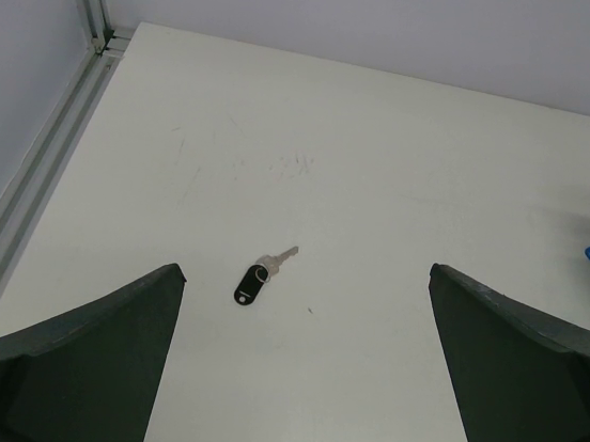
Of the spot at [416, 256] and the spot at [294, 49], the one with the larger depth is the spot at [294, 49].
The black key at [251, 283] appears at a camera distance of 44 cm.
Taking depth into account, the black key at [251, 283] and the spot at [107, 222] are 17 cm apart.
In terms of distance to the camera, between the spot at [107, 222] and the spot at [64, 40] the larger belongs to the spot at [64, 40].
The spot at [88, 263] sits 43 cm from the camera.
